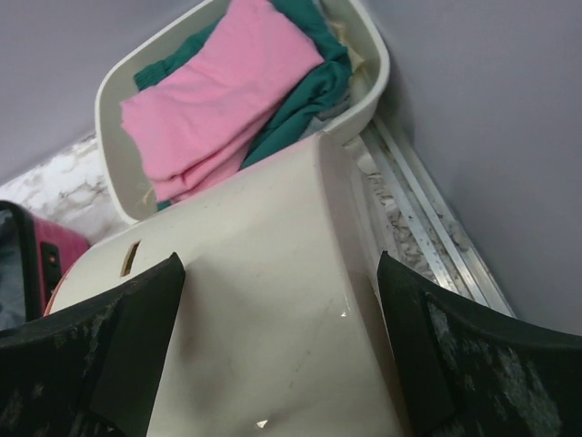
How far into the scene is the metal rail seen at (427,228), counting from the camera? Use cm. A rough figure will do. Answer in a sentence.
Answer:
In camera coordinates, the metal rail seen at (427,228) has a depth of 39 cm.
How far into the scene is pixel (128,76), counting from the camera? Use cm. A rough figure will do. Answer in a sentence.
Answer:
In camera coordinates, pixel (128,76) has a depth of 50 cm.
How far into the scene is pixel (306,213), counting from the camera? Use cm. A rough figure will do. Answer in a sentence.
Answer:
In camera coordinates, pixel (306,213) has a depth of 15 cm.
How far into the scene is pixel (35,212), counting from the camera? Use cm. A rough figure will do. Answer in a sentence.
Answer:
In camera coordinates, pixel (35,212) has a depth of 58 cm.
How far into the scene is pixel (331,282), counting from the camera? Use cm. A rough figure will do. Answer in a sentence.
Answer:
In camera coordinates, pixel (331,282) has a depth of 13 cm.
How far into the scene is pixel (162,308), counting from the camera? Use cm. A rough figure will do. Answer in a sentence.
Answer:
In camera coordinates, pixel (162,308) has a depth of 13 cm.
